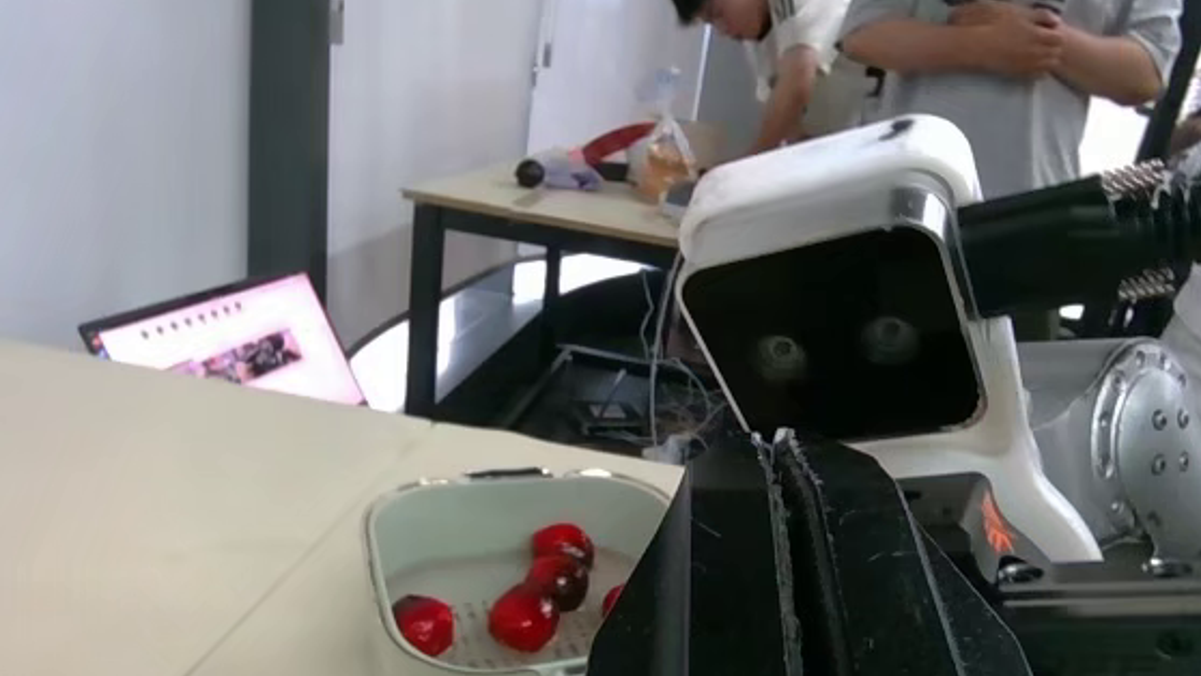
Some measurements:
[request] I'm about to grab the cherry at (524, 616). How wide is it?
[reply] about 1.2 inches
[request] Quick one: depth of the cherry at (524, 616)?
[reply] about 14.6 inches
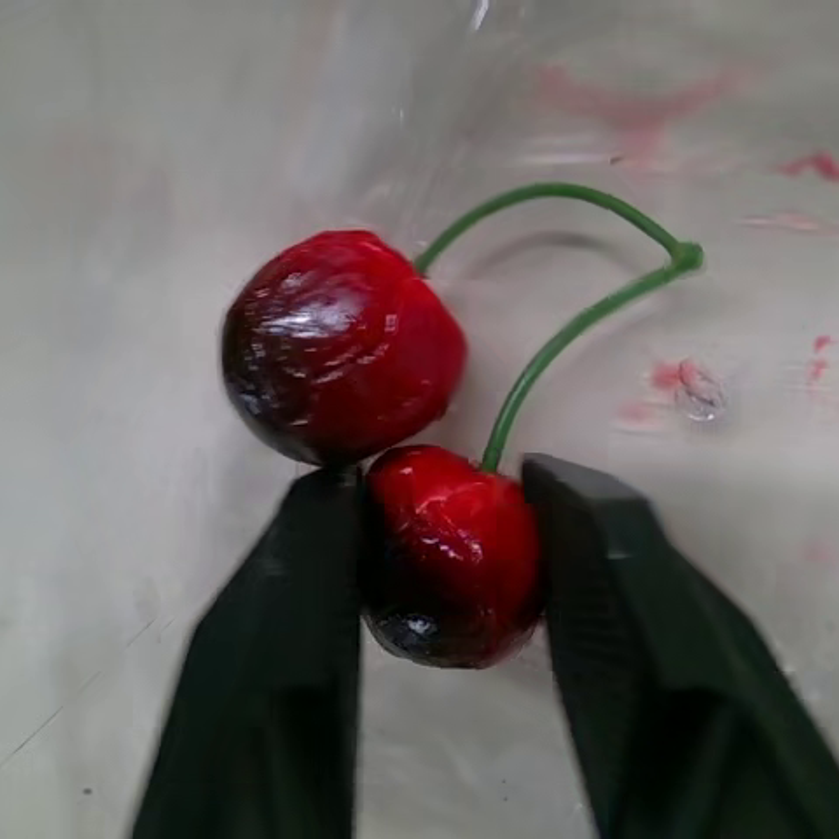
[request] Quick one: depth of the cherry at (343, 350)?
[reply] about 3.3 inches
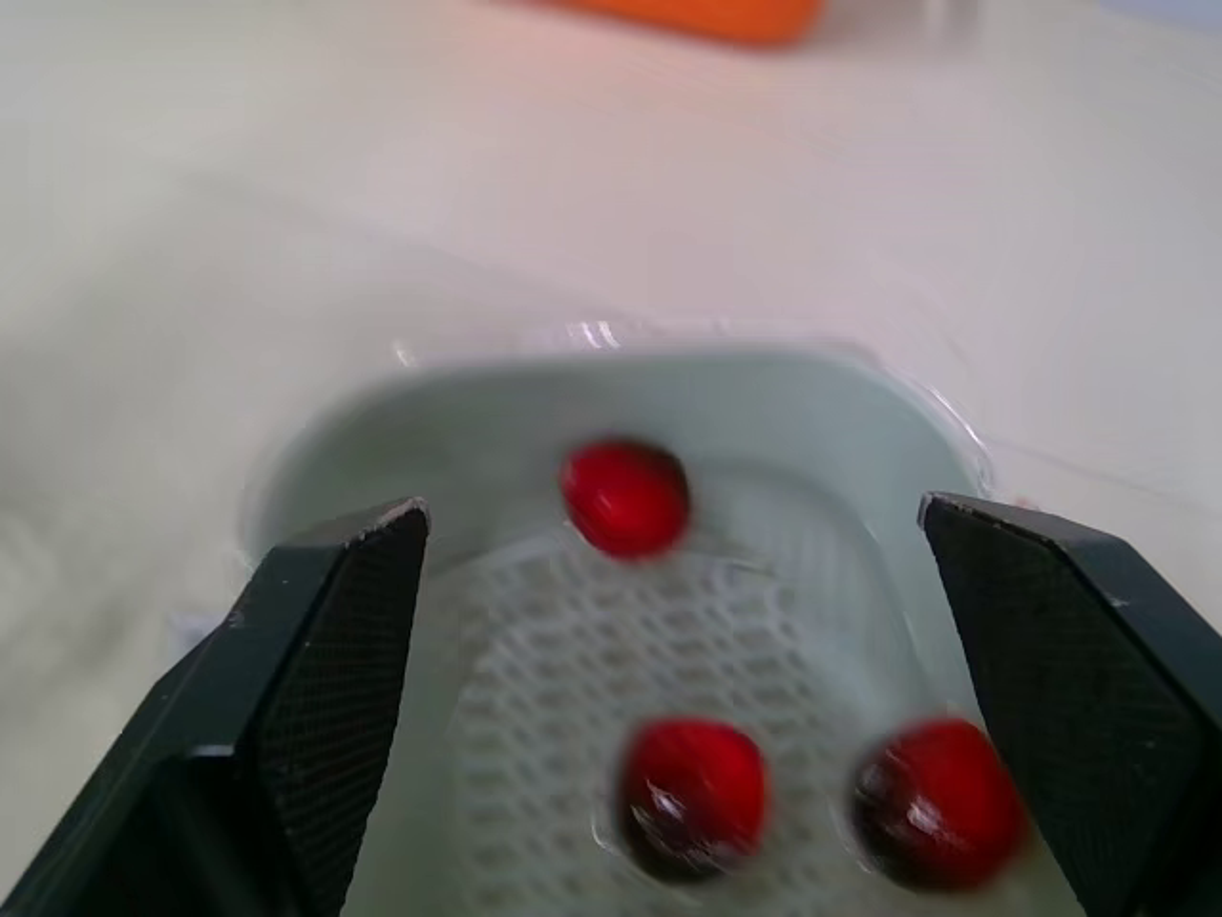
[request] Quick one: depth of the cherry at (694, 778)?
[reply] about 5.3 inches
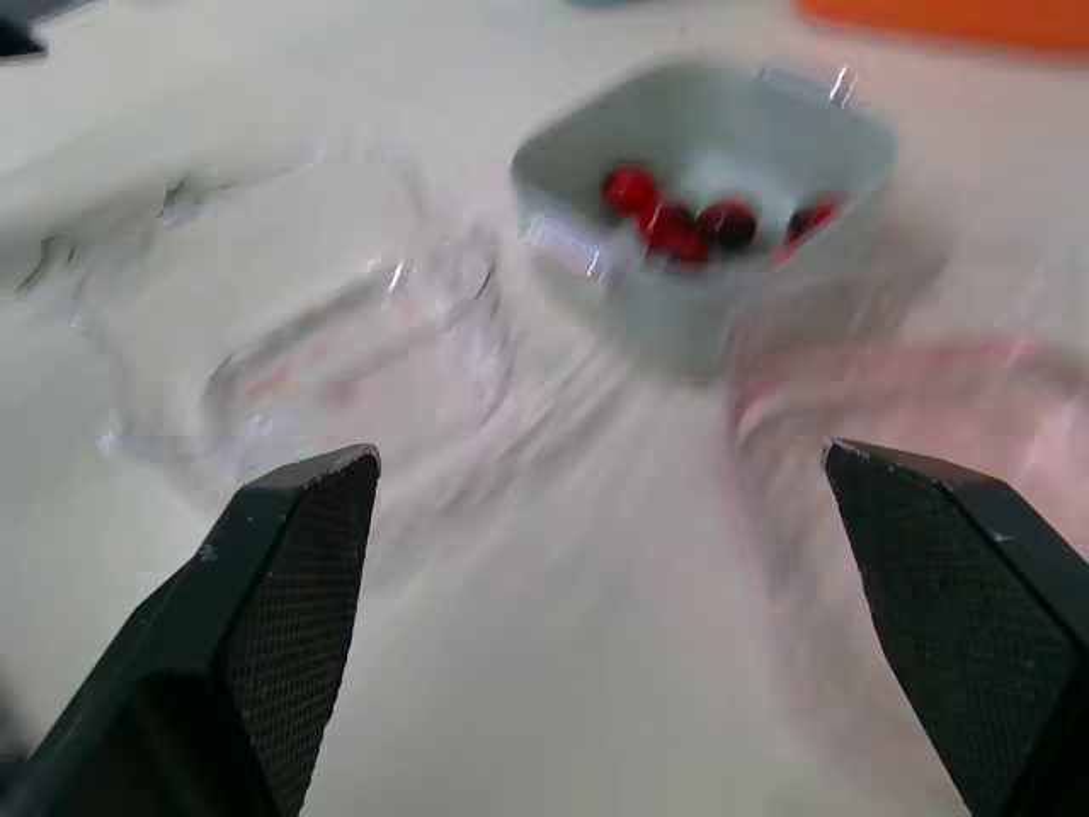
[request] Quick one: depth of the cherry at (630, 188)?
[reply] about 13.9 inches
